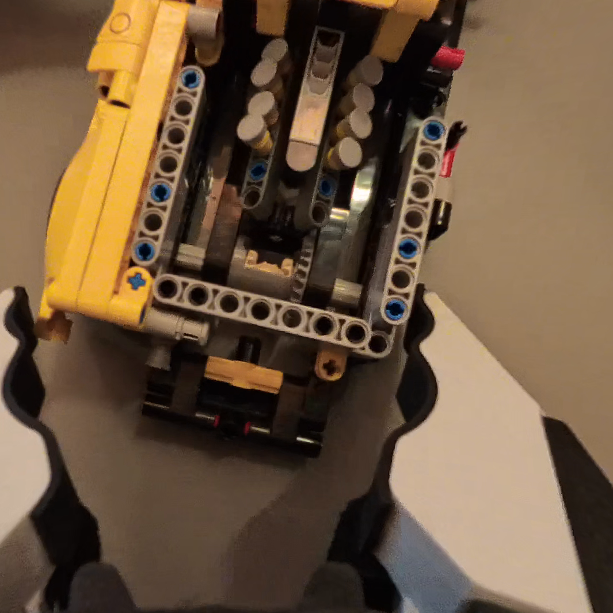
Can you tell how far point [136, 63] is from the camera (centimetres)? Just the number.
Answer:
11.7
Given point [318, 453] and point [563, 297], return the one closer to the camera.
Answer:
point [318, 453]
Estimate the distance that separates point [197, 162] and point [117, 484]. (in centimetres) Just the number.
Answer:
10.9
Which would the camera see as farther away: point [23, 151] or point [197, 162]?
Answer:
point [23, 151]
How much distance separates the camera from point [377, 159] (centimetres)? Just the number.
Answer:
14.0
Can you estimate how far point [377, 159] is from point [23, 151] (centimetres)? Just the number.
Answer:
12.9
